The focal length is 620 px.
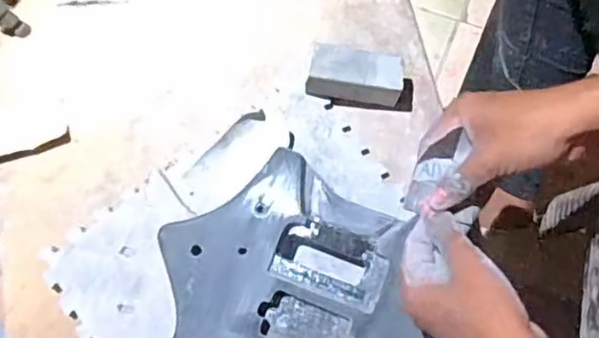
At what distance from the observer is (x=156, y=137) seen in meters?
0.64

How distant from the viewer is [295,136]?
613 mm

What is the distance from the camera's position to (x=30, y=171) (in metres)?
0.65

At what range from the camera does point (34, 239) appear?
62.8 centimetres

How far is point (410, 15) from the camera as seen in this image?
2.112 feet

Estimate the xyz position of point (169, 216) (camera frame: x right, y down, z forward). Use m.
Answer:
(-0.120, 0.043, 0.609)

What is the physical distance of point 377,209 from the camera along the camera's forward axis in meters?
0.59

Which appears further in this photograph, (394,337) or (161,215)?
(161,215)

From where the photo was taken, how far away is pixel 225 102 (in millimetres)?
636

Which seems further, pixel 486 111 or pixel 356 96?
pixel 356 96

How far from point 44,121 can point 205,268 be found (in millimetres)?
245

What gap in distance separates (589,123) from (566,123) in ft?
0.05

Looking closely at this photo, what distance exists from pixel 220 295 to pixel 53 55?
757 mm

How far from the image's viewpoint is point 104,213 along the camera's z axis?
62.4cm

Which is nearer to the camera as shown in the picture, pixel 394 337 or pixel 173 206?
pixel 394 337

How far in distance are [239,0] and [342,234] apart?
27.80 inches

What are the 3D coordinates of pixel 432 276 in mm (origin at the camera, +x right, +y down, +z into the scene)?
(95, 75, 439)

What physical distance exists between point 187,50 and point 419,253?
756mm

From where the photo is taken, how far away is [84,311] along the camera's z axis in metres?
0.60

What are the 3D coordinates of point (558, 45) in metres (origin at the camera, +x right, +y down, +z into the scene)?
(0.249, -0.118, 0.562)

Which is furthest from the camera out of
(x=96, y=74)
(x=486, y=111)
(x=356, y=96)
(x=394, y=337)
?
(x=96, y=74)

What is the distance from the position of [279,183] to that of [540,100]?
24.6 cm

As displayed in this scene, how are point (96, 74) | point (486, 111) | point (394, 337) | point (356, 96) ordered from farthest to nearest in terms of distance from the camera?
1. point (96, 74)
2. point (356, 96)
3. point (394, 337)
4. point (486, 111)
